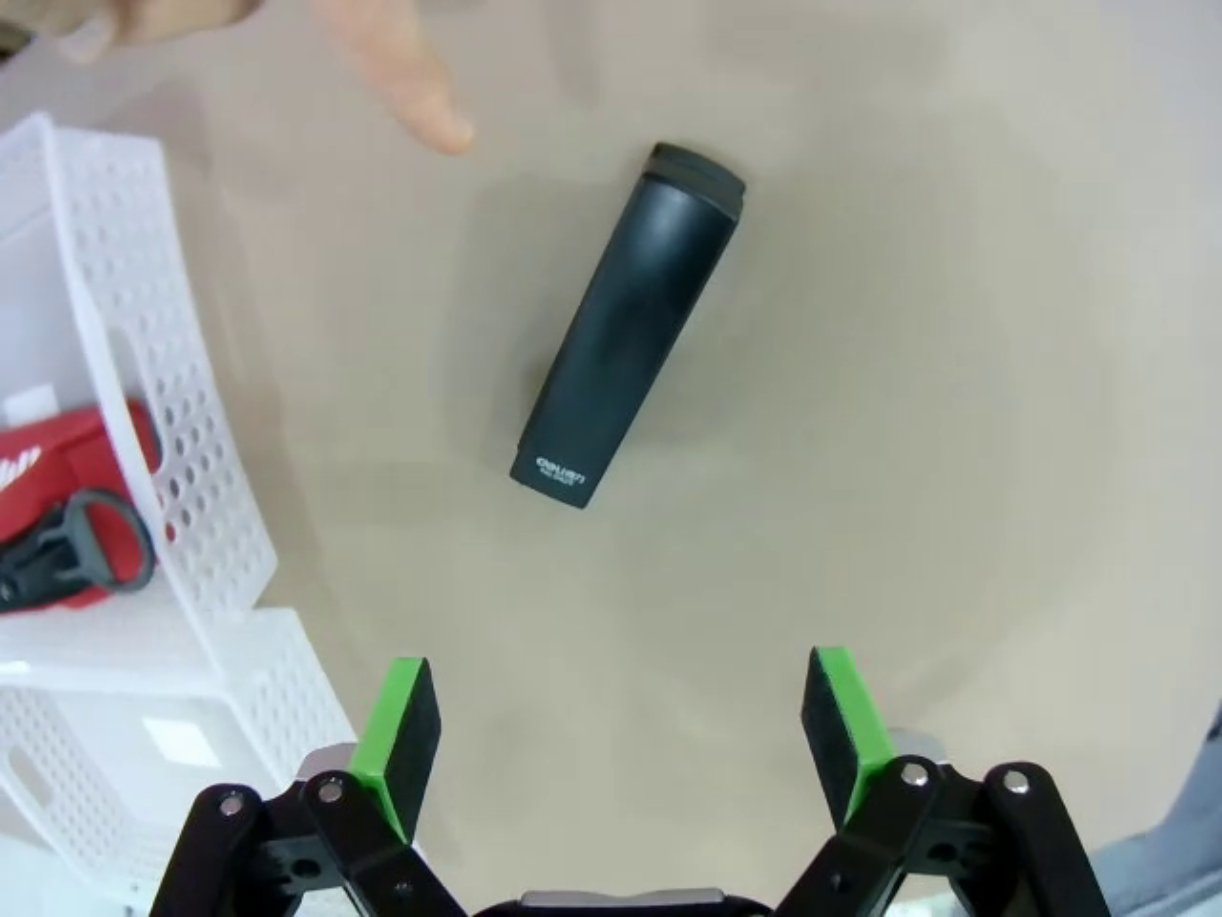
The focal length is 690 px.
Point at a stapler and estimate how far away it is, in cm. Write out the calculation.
Position in the image: (631, 348)
Edges: (579, 304), (670, 348)
Span in pixels = √((670 − 579)² + (348 − 304)²) = 101 px
Actual span ≈ 2.8 cm
Distance from the camera = focal length × actual span ÷ span in pixels = 690 × 2.8 ÷ 101 = 19.1 cm
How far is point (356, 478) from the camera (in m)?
0.266
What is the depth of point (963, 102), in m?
0.192
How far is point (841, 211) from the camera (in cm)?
21.2
